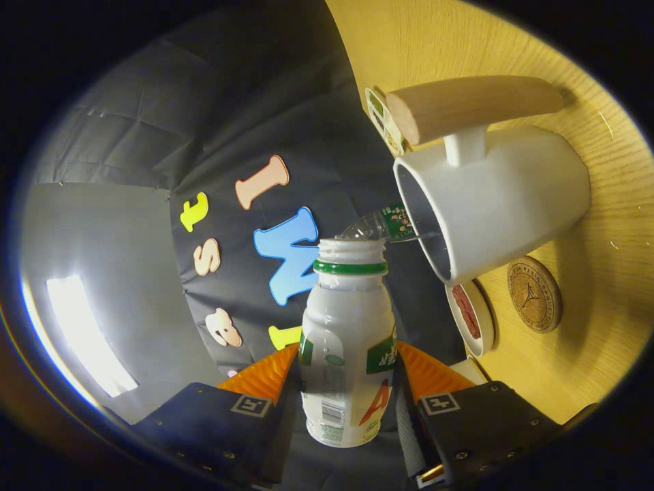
[request] How far does the camera sit from the white mug near x=494, y=198 in m?
[reply] 0.065
[request] Locate the round cork coaster and estimate the distance from the camera (m).
[reply] x=534, y=294, 0.122 meters
[request] Point to a white plastic juice bottle.
[reply] x=347, y=354
